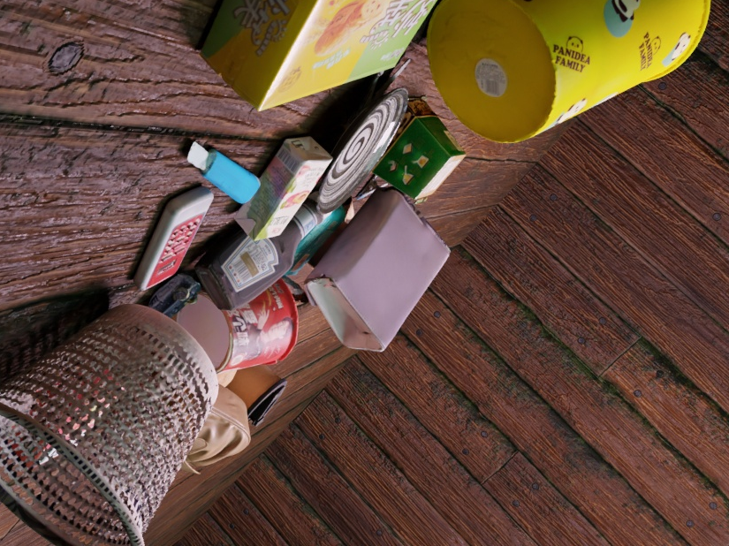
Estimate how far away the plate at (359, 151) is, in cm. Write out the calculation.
Edges: (404, 88), (319, 211)
True size across the view ~ 17.9 cm
Size in the image = sqrt((404 - 319)**2 + (211 - 88)**2) = 150 px
Focal length ~ 810 px
Depth = focal length * true size / size in the image = 810 * 17.9 / 150 = 96.7 cm
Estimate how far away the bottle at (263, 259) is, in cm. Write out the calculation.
Edges: (207, 294), (315, 206)
True size across the view ~ 16.9 cm
Size in the image = sqrt((315 - 207)**2 + (294 - 206)**2) = 139 px
Depth = focal length * true size / size in the image = 810 * 16.9 / 139 = 98.5 cm
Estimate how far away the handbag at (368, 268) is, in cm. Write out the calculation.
Edges: (424, 218), (336, 336)
True size across the view ~ 20.6 cm
Size in the image = sqrt((424 - 336)**2 + (336 - 218)**2) = 147 px
Depth = focal length * true size / size in the image = 810 * 20.6 / 147 = 113.5 cm
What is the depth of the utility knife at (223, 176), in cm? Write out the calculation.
Edges: (189, 150), (255, 194)
True size across the view ~ 7.7 cm
Size in the image = sqrt((255 - 189)**2 + (194 - 150)**2) = 79 px
Depth = focal length * true size / size in the image = 810 * 7.7 / 79 = 78.9 cm
